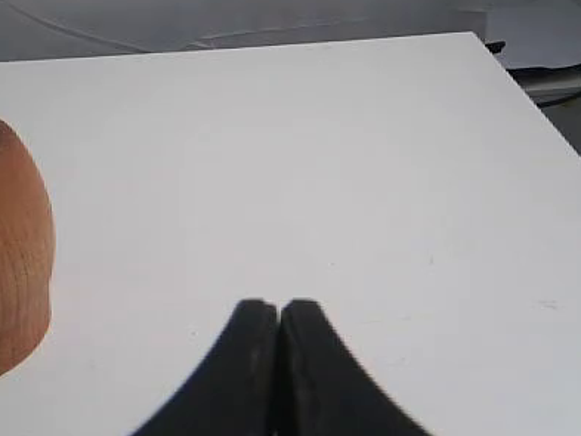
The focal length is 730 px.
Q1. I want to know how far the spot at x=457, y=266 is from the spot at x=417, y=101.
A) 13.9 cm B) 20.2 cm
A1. B) 20.2 cm

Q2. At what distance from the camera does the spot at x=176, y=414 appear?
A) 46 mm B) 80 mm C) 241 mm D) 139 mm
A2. B) 80 mm

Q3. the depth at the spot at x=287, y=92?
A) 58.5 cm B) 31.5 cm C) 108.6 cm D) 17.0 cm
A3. A) 58.5 cm

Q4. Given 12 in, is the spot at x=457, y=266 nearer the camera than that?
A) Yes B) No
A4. B) No

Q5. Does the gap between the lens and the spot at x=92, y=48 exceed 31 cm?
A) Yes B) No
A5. A) Yes

